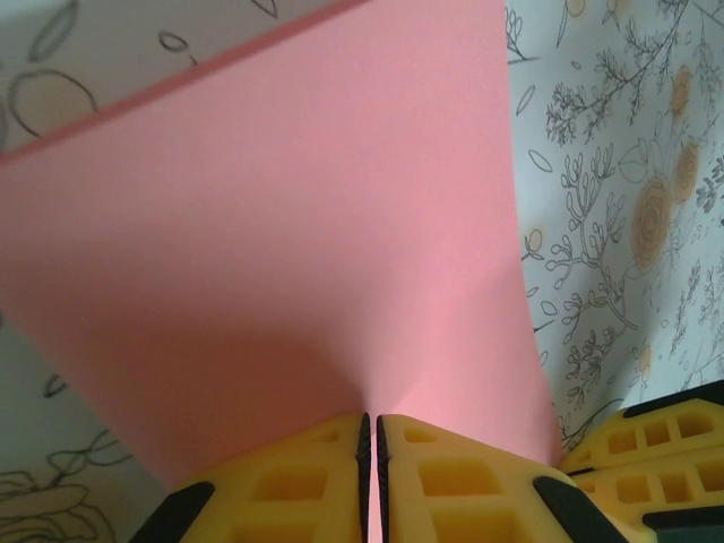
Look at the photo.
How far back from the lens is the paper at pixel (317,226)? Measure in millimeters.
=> Maybe 78 millimeters.
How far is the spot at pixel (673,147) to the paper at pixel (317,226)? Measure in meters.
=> Roughly 0.184 meters.
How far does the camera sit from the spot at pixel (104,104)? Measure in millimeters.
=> The camera is 60 millimeters from the spot at pixel (104,104).
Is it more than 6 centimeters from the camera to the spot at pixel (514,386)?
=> Yes
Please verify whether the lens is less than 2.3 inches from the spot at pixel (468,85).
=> No
